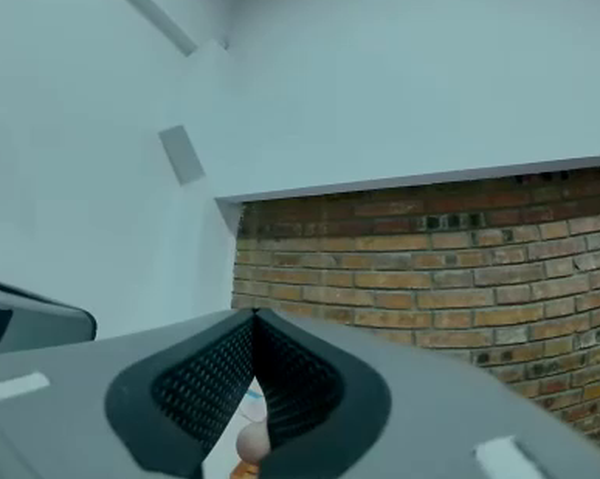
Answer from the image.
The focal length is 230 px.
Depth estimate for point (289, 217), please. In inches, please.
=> 35.2
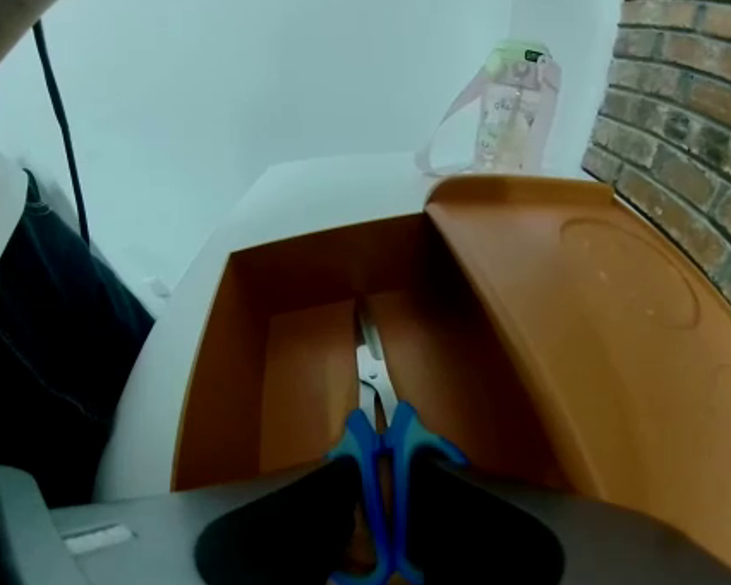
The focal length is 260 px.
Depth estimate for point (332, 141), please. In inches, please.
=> 18.1
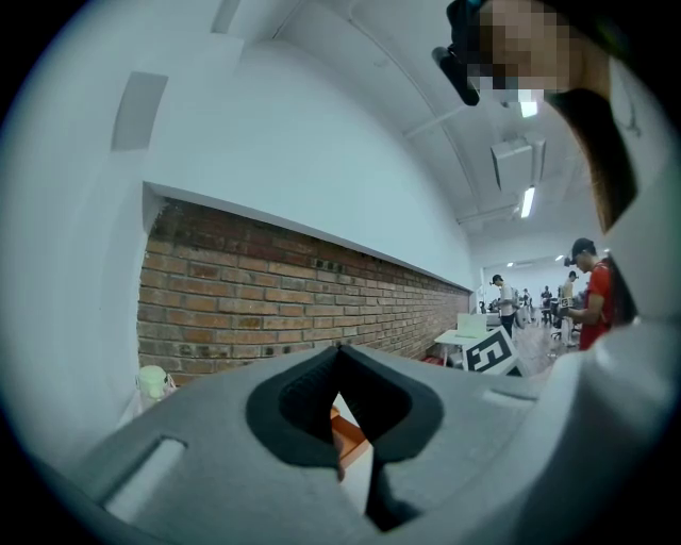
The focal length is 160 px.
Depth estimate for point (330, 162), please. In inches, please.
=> 28.9
